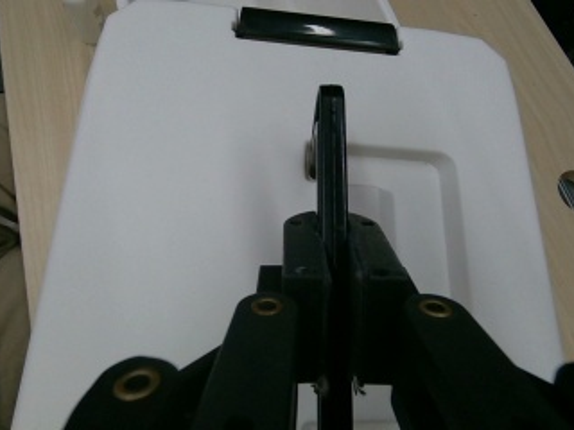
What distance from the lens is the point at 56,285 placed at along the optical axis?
14.5cm

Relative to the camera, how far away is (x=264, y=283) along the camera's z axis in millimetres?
86

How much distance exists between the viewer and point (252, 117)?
0.179m

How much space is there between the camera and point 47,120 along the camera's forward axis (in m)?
0.357

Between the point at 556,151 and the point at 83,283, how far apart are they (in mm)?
457

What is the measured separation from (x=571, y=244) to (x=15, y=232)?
58.1 cm

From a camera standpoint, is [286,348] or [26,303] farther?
[26,303]

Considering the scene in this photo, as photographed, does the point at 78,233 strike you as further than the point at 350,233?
Yes

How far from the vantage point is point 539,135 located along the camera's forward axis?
414 millimetres

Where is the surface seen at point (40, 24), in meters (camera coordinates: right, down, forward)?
(-0.248, -0.192, 0.389)

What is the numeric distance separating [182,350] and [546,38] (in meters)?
0.552

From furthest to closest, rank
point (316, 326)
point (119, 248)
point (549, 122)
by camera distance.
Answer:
point (549, 122) > point (119, 248) > point (316, 326)

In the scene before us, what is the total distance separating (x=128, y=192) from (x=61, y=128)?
0.812ft

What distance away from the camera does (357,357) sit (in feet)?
0.255

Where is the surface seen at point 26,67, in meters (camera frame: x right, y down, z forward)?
(-0.251, -0.142, 0.372)

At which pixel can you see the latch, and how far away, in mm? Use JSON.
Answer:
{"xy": [316, 31], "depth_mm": 165}

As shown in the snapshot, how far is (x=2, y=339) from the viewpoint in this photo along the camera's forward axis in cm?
36.1

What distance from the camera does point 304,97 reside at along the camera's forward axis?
0.600 ft
